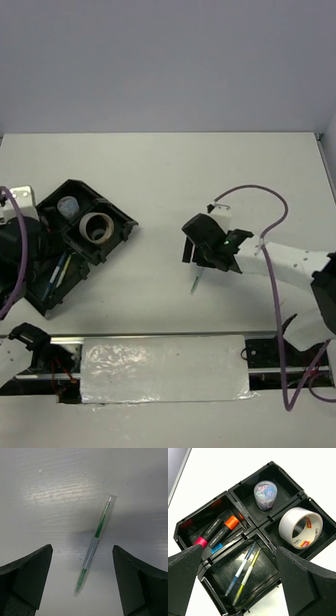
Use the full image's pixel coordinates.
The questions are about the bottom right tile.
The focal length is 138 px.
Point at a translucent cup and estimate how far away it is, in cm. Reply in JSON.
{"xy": [265, 495], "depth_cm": 35.6}
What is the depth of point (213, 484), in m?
0.425
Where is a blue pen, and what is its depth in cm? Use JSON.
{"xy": [241, 568], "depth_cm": 35.0}
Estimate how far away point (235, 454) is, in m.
0.452
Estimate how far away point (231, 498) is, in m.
0.321
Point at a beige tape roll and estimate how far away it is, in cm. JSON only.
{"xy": [300, 526], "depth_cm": 36.2}
